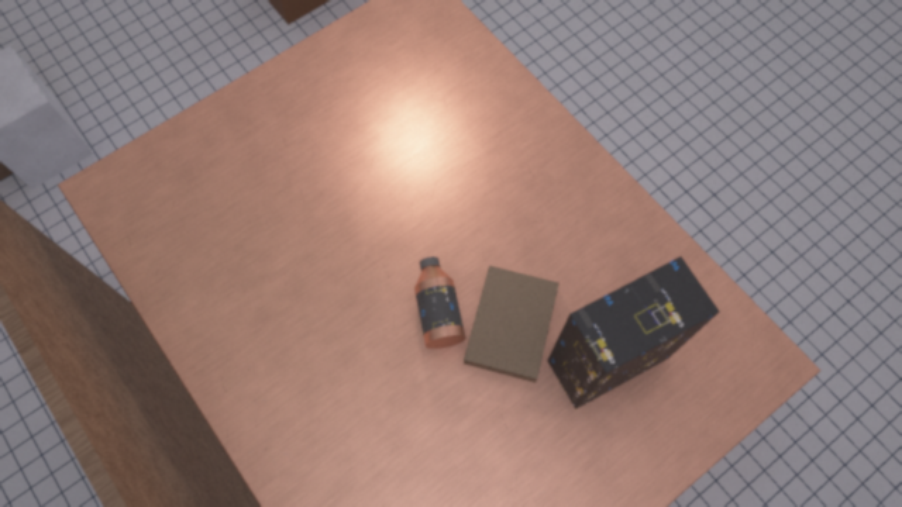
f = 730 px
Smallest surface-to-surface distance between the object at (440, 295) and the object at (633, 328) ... 12.1 centimetres
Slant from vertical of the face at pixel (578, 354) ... 0 degrees
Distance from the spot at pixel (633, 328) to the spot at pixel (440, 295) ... 30.0 centimetres
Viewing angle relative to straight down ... 22 degrees
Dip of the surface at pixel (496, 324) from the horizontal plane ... 0 degrees
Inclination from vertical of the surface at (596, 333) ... 90 degrees
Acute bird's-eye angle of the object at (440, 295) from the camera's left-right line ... 79 degrees
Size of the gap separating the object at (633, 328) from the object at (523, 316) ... 0.9 centimetres
